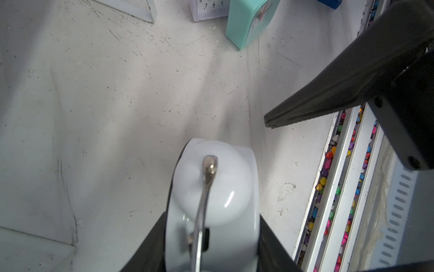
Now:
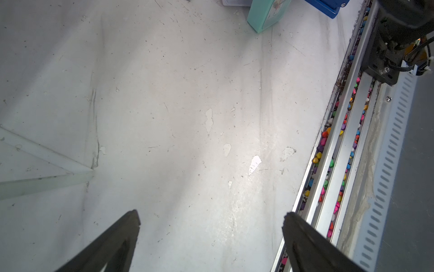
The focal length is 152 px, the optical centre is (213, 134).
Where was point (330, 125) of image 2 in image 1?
[335, 144]
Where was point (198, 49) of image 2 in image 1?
[171, 85]
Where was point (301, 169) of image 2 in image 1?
[302, 206]
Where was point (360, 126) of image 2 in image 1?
[371, 141]
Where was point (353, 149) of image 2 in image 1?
[363, 171]
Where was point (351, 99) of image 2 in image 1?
[360, 112]
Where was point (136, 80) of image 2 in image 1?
[104, 138]
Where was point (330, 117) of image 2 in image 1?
[335, 133]
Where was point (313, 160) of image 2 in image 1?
[317, 188]
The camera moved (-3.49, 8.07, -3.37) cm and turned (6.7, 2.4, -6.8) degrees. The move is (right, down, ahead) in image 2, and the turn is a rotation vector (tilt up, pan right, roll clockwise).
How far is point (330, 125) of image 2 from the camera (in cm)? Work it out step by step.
Match in image 1: (335, 144)
Lens distortion: small
Corrected for the turn = (335, 144) rotated by (-6.7, -2.4, 6.8) degrees = (324, 175)
Parallax in y = 175 - 125 = 50 px
Pixels from centre = 175 - 134 = 41 px
Depth = (focal length * move down - pixels from centre * move ahead) / parallax = (152 * 8.07 - 41 * (-3.37)) / 50 = (1226.64 - (-138.17)) / 50 = 1364.81 / 50 = 27.3 cm
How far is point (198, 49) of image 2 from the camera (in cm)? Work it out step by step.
Match in image 1: (171, 85)
Lens distortion: small, but non-square pixels can throw off triangulation
Depth by eye ≈ 23.9 cm
